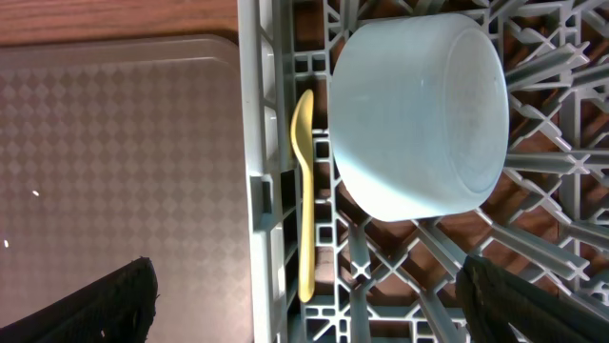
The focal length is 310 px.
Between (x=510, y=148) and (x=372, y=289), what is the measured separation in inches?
6.03

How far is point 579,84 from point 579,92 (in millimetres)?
10

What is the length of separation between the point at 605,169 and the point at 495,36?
0.122 metres

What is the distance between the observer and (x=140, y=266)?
0.291ft

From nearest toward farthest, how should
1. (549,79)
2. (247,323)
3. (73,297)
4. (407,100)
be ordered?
(73,297) < (407,100) < (549,79) < (247,323)

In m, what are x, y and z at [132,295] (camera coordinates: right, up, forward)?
(-0.046, -0.035, 0.084)

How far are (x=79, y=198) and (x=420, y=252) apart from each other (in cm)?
31.0

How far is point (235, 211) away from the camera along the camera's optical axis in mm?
268

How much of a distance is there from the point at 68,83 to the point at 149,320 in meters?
0.282

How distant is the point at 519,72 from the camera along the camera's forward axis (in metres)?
0.187

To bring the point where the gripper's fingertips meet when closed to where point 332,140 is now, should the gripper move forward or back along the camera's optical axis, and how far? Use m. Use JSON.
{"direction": "forward", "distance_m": 0.054}

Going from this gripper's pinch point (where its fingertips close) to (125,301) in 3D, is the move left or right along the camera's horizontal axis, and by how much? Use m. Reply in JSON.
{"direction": "left", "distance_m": 0.046}

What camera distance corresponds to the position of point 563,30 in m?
0.212

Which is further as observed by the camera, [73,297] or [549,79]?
[549,79]

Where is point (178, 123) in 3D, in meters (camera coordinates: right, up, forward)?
(-0.108, 0.041, 0.270)

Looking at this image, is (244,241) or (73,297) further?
(244,241)

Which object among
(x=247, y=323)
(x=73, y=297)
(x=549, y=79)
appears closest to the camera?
(x=73, y=297)

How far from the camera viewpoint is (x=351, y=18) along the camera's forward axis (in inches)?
8.35

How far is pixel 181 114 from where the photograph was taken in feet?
0.884

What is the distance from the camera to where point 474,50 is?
0.146 meters

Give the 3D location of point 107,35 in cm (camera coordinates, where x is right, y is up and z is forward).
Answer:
(-17.7, 12.2, 27.7)

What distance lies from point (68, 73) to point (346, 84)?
0.905ft

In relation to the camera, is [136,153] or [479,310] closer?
[479,310]

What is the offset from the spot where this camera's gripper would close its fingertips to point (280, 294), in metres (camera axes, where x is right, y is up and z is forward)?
(-0.013, -0.044, 0.100)

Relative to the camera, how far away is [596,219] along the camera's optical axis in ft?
0.715

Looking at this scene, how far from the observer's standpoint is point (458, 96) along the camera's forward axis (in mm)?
136

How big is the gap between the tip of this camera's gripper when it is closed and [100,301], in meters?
0.053
